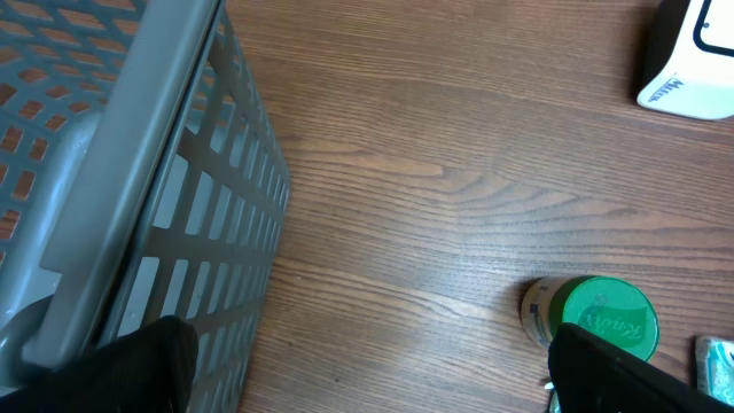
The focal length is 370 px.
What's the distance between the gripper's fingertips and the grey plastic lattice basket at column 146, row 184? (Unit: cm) 6.5 cm.
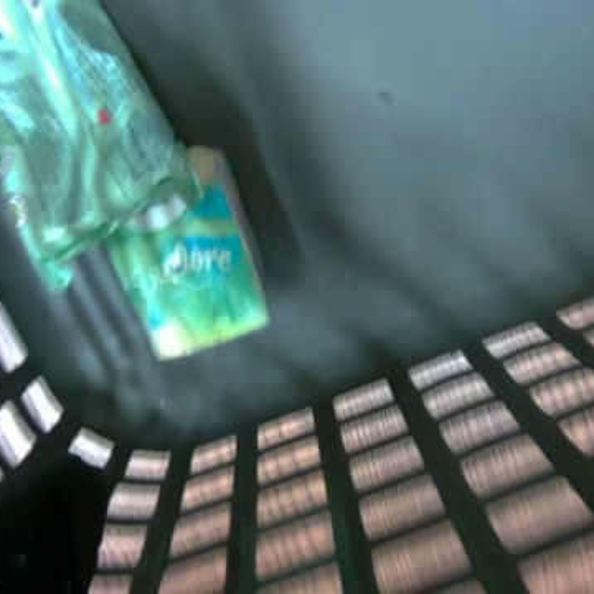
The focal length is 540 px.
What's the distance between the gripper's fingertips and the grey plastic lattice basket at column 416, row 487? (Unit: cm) 9.0 cm.
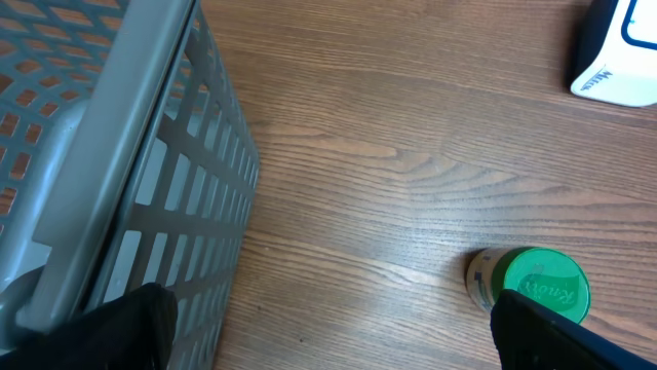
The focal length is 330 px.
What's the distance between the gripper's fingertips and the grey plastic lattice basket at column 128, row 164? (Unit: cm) 6.5 cm.
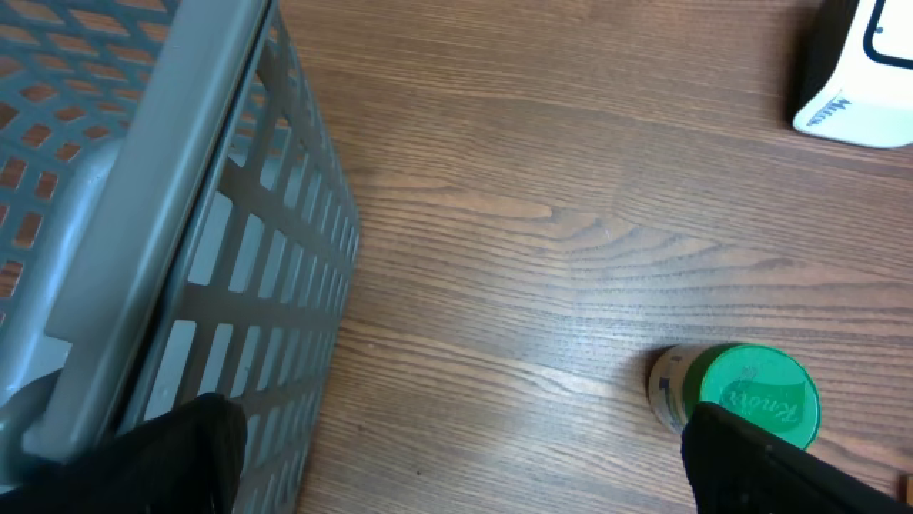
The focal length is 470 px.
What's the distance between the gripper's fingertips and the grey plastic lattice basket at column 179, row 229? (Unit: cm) 6.5 cm.
